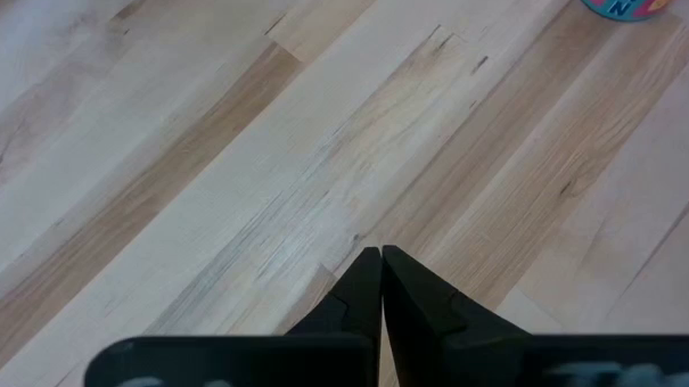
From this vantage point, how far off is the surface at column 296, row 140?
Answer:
225 mm
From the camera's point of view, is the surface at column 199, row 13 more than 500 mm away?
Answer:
no
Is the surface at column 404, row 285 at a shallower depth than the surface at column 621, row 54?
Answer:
yes
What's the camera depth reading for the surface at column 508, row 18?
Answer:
241 mm
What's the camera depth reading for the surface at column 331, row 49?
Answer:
242 mm
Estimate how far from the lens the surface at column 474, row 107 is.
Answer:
225 mm
